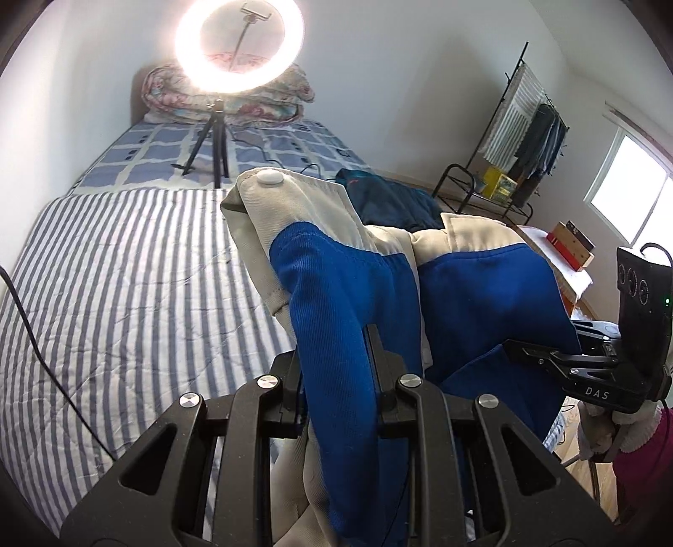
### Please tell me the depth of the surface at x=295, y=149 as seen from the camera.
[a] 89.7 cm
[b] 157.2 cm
a

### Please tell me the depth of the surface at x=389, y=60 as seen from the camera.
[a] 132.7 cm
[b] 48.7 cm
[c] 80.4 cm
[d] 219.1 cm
a

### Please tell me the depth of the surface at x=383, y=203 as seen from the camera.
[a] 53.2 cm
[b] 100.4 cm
a

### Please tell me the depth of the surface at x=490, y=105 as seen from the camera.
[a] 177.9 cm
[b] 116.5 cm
a

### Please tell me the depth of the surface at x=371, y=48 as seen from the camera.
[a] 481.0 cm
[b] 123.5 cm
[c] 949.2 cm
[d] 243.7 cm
b

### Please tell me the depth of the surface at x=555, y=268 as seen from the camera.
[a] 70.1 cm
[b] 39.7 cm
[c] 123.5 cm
c

